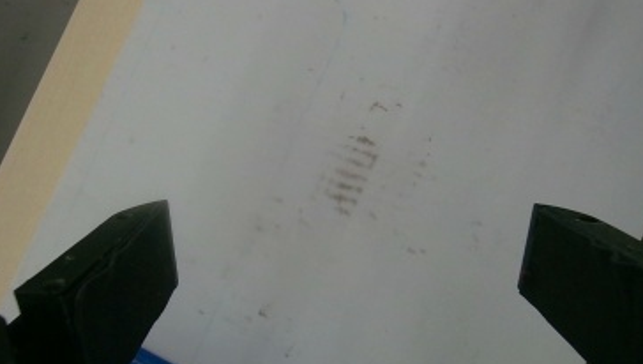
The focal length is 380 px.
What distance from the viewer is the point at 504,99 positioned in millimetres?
343

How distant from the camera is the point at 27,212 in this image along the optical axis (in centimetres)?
38.3

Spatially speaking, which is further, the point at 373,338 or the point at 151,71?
the point at 151,71

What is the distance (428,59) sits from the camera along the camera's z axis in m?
0.353

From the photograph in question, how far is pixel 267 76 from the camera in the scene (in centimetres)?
36.6

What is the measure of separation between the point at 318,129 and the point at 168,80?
15.8 cm

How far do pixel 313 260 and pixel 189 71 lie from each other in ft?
0.719

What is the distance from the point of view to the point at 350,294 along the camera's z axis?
0.336 metres

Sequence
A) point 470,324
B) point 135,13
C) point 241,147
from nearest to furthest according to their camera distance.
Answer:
1. point 470,324
2. point 241,147
3. point 135,13

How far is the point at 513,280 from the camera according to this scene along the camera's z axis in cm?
32.6

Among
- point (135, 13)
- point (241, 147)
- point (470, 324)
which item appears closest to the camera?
point (470, 324)

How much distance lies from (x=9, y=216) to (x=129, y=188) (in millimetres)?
144

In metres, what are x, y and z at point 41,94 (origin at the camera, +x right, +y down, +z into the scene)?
(-0.299, -0.094, 0.398)

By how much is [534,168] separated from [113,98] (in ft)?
1.309

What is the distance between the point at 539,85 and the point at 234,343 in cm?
35.4

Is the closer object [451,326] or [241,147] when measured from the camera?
[451,326]

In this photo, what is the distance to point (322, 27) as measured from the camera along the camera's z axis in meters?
0.367

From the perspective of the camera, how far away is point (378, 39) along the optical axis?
360 mm

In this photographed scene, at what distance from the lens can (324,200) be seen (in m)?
0.347

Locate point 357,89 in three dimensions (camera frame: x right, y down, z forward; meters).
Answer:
(0.033, -0.085, 0.357)

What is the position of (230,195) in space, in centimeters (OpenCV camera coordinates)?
(-8.5, 1.2, 35.6)

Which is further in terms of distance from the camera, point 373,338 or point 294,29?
point 294,29

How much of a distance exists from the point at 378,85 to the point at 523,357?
0.263 m
